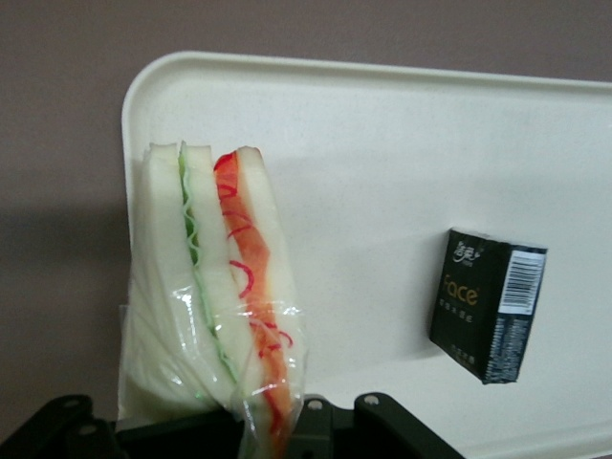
viewer distance to the sandwich at 212,296 (metres): 0.118
viewer distance to the tray at 383,172 (metres): 0.222
viewer distance to pixel 465,73 (metres): 0.222
viewer distance to pixel 163,251 (metres): 0.119
viewer distance to pixel 332,161 (metres): 0.214
viewer distance to pixel 421,121 (metres): 0.223
